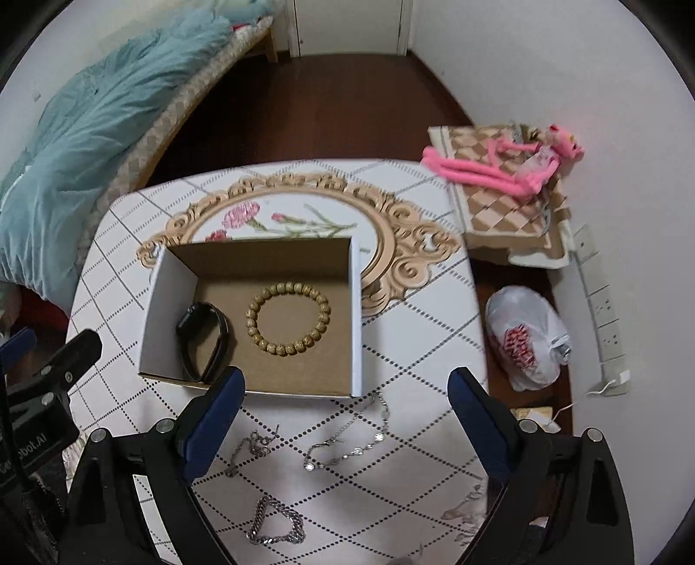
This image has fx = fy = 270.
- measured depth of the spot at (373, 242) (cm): 28
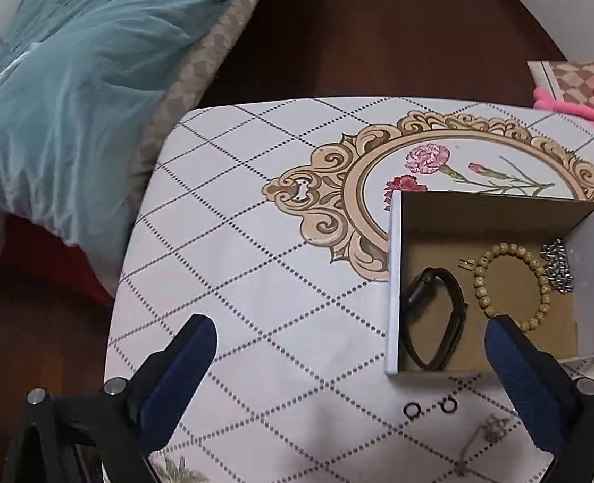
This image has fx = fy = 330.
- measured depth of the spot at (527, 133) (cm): 29
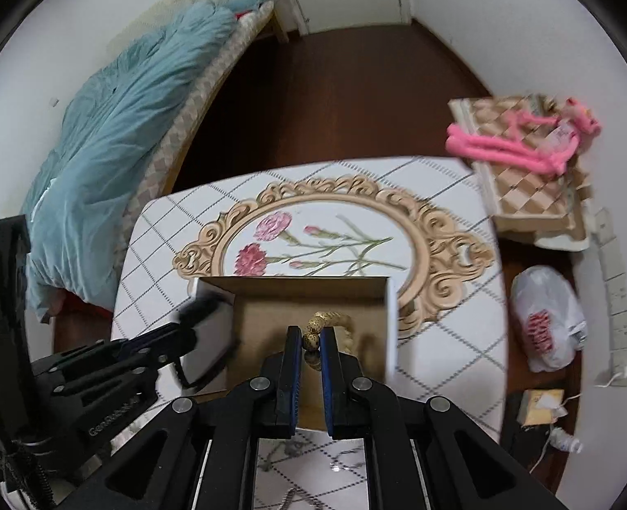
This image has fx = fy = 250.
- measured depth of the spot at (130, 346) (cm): 13
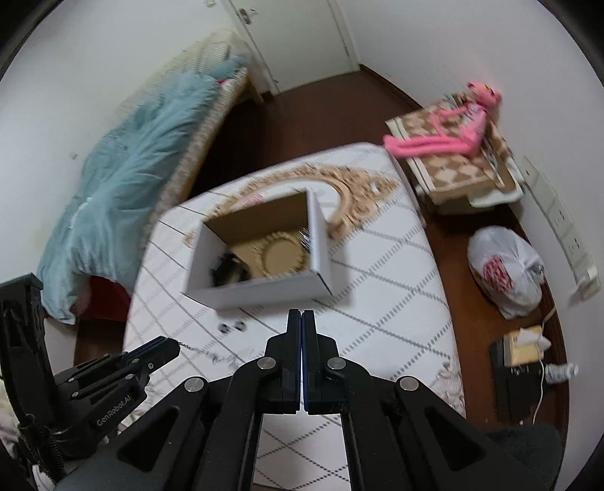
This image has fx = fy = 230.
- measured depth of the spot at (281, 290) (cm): 26
